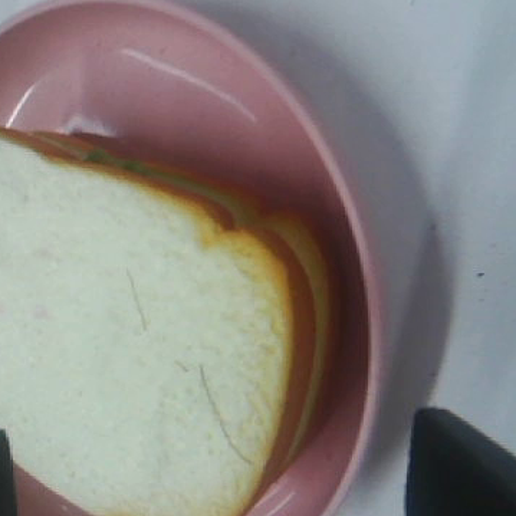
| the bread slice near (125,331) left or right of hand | Left |
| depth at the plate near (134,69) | 246 mm |
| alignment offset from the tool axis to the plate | Left by 18 mm and up by 53 mm |
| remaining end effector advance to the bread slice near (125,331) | 87 mm |
